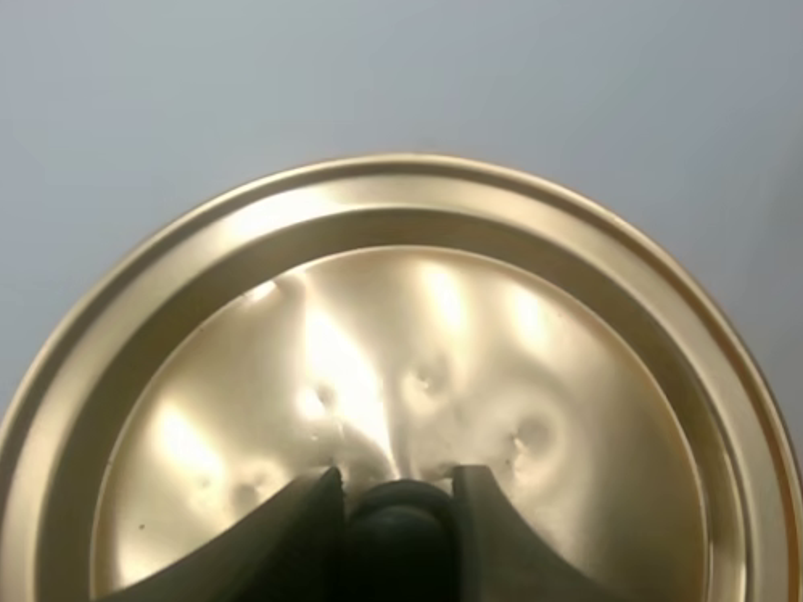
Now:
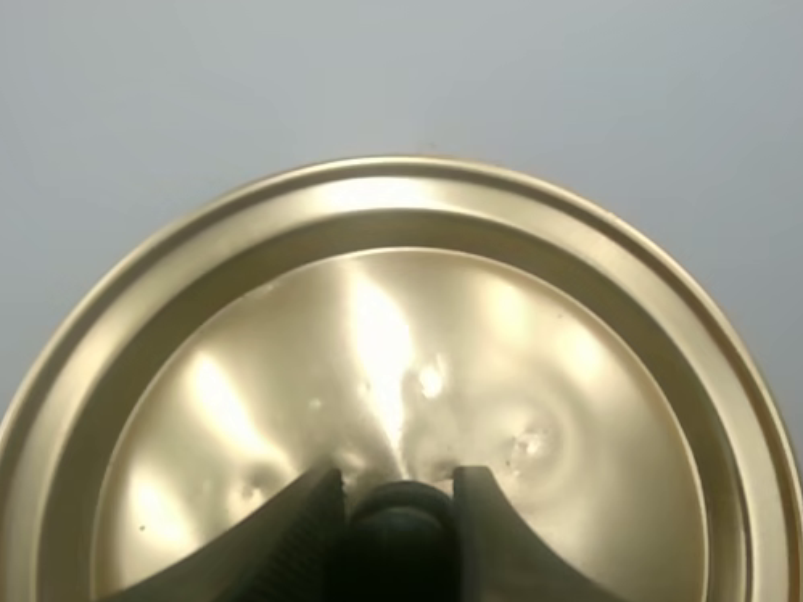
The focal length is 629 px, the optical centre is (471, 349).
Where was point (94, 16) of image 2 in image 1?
out of view
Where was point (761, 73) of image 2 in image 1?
out of view
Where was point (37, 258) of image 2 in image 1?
out of view
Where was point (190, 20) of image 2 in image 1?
out of view
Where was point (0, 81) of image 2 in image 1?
out of view
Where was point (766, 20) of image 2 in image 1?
out of view
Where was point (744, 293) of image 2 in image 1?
[610, 143]
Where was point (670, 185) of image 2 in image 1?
[494, 41]
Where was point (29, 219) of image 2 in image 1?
out of view
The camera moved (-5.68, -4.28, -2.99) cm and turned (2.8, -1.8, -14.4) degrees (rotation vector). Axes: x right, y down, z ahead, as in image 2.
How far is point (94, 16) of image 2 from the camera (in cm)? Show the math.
In image 1: out of view, so can't triangulate
Estimated depth ≈ 31.7 cm
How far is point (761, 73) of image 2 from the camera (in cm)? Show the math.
In image 1: out of view, so can't triangulate
Estimated depth ≈ 35.9 cm
